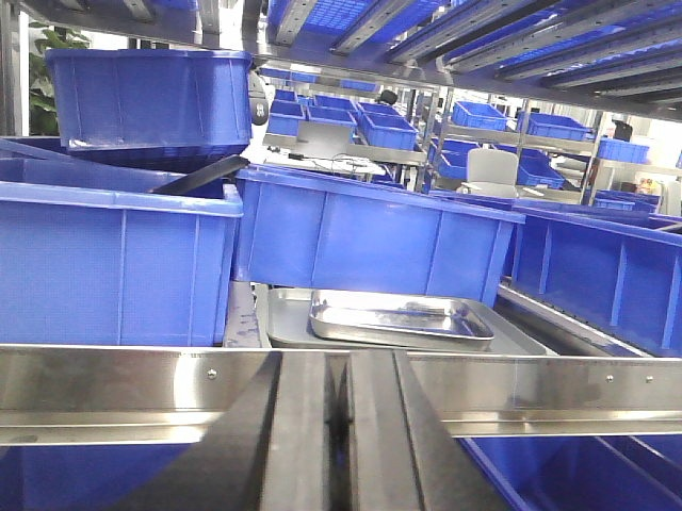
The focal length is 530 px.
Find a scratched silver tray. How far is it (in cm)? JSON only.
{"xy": [358, 308], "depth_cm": 78.5}
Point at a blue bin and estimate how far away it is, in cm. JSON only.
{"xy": [313, 231], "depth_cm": 82.0}
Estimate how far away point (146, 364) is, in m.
0.494
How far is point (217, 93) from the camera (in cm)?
102.5
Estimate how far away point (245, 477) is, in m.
0.071
